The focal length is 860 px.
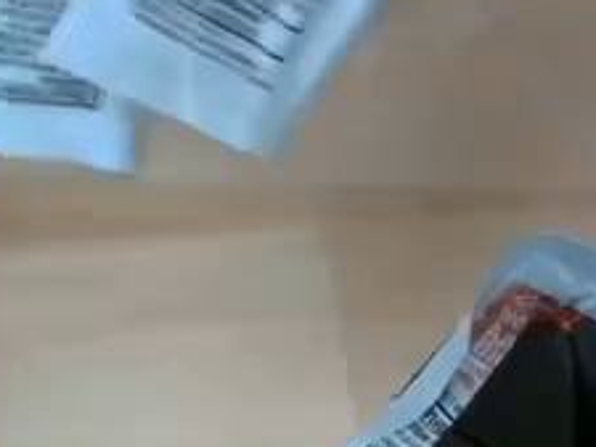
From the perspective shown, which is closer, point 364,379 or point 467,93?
point 467,93

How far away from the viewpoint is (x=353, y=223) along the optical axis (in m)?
0.124

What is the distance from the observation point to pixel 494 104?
112 mm

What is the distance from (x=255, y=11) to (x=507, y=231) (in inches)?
1.85

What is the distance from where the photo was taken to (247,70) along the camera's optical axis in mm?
112

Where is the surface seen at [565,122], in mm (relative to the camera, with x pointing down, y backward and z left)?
(-14, -112, -36)

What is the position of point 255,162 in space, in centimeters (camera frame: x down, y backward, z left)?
(-0.8, -12.0, 0.5)

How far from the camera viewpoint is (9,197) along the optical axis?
12.6cm

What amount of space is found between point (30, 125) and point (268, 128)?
0.030 meters

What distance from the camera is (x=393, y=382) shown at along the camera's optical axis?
140mm

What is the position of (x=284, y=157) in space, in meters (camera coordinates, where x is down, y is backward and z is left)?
(-0.009, -0.119, 0.001)

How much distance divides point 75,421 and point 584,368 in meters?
0.092

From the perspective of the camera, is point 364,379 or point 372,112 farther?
point 364,379

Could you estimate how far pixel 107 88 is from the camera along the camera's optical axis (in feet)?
0.377

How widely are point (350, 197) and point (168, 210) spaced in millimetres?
25

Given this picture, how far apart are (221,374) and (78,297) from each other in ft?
0.081

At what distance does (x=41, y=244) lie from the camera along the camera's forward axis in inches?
5.11

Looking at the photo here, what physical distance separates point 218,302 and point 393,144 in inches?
1.47

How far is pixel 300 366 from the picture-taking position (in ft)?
0.459

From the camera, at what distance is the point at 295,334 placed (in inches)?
5.37
